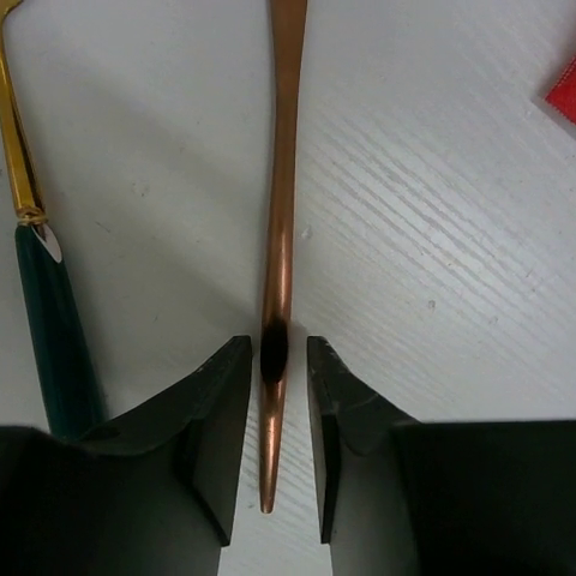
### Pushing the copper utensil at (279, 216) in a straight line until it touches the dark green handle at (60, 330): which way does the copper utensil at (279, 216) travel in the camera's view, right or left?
left

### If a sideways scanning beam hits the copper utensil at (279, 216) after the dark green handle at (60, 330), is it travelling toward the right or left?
right

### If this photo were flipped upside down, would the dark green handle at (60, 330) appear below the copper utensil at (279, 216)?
no

